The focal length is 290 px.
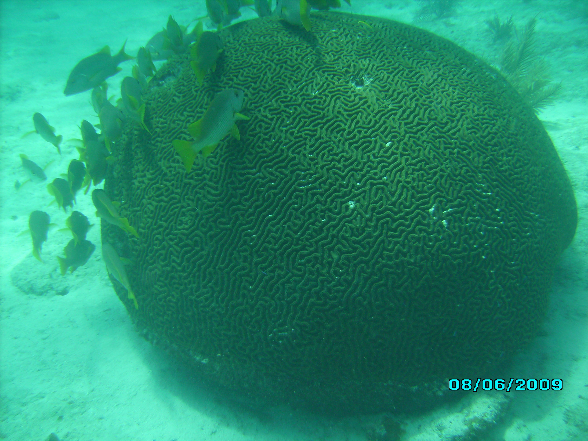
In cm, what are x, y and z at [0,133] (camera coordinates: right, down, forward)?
(-735, -217, 713)

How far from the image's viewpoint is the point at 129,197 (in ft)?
10.5

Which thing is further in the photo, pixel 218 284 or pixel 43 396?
pixel 43 396

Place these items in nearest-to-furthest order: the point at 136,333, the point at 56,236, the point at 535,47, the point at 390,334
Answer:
1. the point at 390,334
2. the point at 136,333
3. the point at 56,236
4. the point at 535,47

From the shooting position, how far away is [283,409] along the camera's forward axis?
10.0ft

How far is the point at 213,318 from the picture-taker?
2.70 metres

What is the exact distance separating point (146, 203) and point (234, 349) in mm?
1766

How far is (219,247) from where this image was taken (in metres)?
2.70

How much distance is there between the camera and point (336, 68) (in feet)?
9.86

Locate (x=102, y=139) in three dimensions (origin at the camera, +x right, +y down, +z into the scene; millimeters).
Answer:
(-2478, -1049, 3680)

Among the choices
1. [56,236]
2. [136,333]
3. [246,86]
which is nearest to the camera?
[246,86]

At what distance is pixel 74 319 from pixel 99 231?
186 centimetres

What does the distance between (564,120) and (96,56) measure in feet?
27.4

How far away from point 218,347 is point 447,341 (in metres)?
2.09

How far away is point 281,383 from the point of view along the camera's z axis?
2715 mm

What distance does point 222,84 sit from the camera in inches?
120

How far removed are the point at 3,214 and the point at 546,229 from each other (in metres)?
8.66

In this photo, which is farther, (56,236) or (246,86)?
(56,236)

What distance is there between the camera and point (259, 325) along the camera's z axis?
8.46 ft

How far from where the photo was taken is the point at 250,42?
3.26 m

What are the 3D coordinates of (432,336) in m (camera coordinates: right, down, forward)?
(1.21, 1.02, 2.49)

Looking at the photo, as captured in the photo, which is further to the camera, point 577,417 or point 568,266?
point 568,266

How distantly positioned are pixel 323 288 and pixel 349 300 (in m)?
0.24
